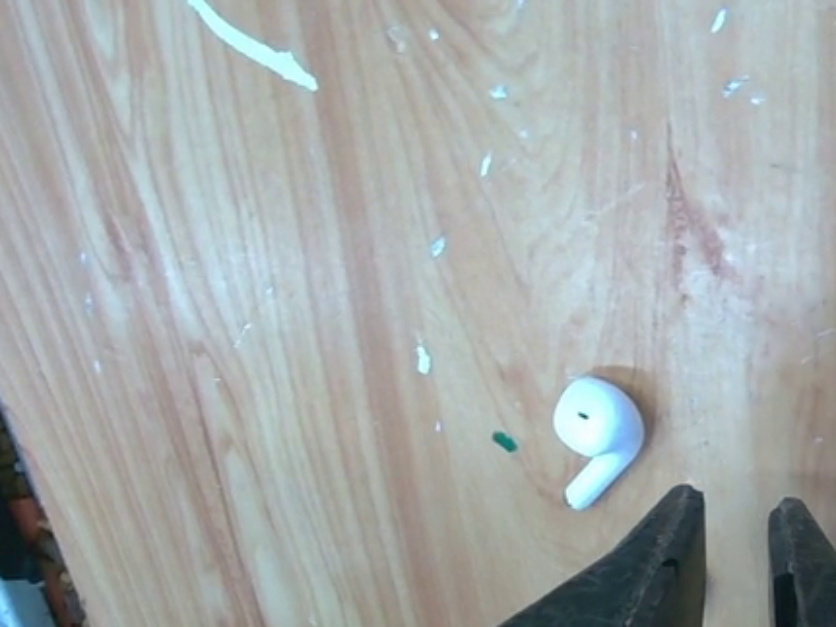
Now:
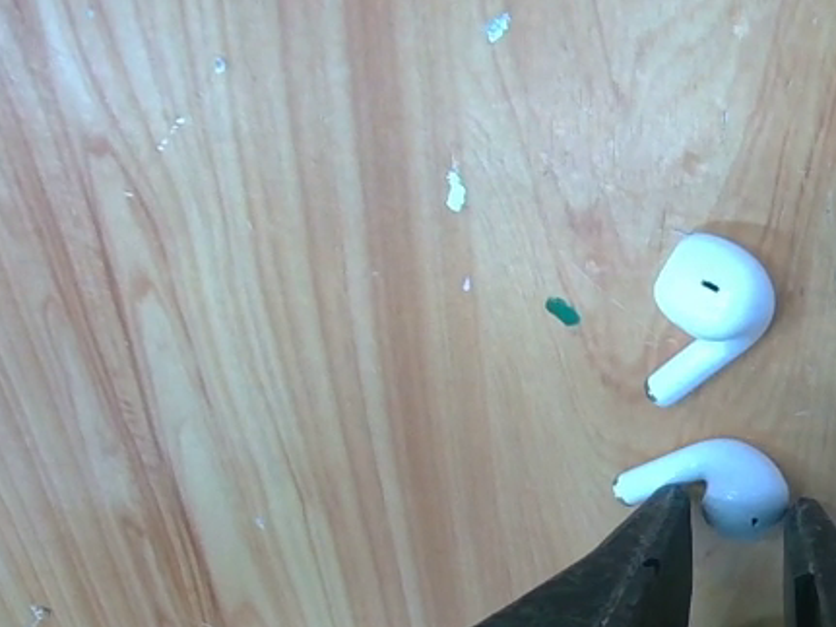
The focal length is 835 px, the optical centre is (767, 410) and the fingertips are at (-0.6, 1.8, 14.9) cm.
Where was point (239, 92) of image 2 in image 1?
[282, 304]
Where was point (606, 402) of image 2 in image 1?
[543, 509]
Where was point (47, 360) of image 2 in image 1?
[168, 501]
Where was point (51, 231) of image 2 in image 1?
[170, 410]
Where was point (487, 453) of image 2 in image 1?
[466, 554]
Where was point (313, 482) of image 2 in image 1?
[347, 585]
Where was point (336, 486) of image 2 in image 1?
[363, 588]
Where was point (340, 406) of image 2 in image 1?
[361, 524]
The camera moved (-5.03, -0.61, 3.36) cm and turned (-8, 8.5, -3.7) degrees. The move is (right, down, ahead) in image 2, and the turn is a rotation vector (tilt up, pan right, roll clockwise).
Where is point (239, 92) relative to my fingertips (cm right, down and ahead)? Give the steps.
Same point in image 1: (282, 304)
Lens distortion: small
Without the rotation = (282, 304) rotated by (8, -8.5, 3.7) degrees = (92, 123)
Shift in x = 92 − 239 = -147 px
Pixels from centre = 92 − 767 = -675 px
Depth = (focal length × move right − pixels from centre × move ahead) ÷ shift = (835 × (-5.03) − (-675) × 3.36) ÷ (-147) = (-4200.05 − (-2268)) ÷ (-147) = -1932.05 ÷ (-147) = 13.1 cm
Right of the camera ≈ -8.4 cm
Down from the camera ≈ -5.1 cm
Offset = (right, down, depth) − fingertips = (-8.4, -5.1, 13.1) − (-0.6, 1.8, 14.9) = (-7.8, -6.9, -1.8) cm
Between the fingers? no
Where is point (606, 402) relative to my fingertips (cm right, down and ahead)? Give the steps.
Same point in image 1: (543, 509)
Lens distortion: small
Without the rotation = (543, 509) rotated by (8, -8.5, 3.7) degrees = (403, 374)
Shift in x = 403 − 606 = -203 px
Pixels from centre = 403 − 767 = -364 px
Depth = (focal length × move right − pixels from centre × move ahead) ÷ shift = (835 × (-5.03) − (-364) × 3.36) ÷ (-203) = (-4200.05 − (-1223.04)) ÷ (-203) = -2977.01 ÷ (-203) = 14.7 cm
Right of the camera = (x − centre x) × depth ÷ focal length = (606 − 767) × 14.7 ÷ 835 = -2.8 cm
Down from the camera = (y − centre y) × depth ÷ focal length = (402 − 410) × 14.7 ÷ 835 = -0.1 cm
Offset = (right, down, depth) − fingertips = (-2.8, -0.1, 14.7) − (-0.6, 1.8, 14.9) = (-2.2, -1.9, -0.2) cm
Between the fingers? maybe
